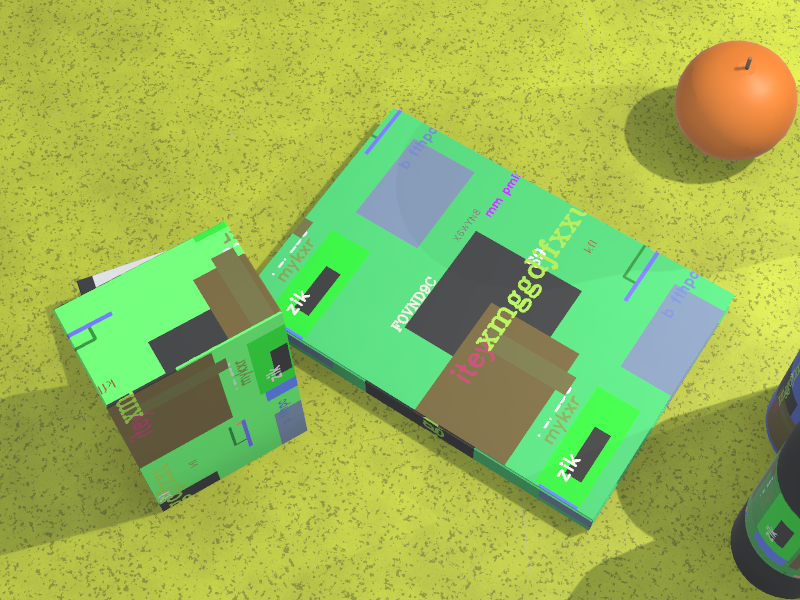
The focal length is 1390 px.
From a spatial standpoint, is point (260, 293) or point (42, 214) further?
point (42, 214)

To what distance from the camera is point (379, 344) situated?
2.663 ft

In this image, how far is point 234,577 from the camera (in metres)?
0.769

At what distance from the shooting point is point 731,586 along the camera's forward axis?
2.499 feet

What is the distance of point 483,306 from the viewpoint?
82.2 cm

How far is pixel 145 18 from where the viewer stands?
942 mm

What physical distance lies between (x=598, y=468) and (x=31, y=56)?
1.532 feet

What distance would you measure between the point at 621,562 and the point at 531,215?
217mm

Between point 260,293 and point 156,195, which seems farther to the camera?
point 156,195

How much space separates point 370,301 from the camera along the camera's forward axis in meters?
0.824

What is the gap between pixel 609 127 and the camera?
89.7cm

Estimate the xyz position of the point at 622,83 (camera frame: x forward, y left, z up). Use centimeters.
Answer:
(91.2, -14.6, 14.2)

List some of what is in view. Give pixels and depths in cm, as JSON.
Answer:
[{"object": "book", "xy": [492, 313], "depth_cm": 81.9}]

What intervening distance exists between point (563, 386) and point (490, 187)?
0.456 ft

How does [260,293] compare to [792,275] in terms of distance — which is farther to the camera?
[792,275]

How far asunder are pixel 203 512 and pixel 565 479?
205mm

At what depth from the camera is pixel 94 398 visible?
0.818m

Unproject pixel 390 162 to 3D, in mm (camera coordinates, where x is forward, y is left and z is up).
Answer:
(867, 6, 86)
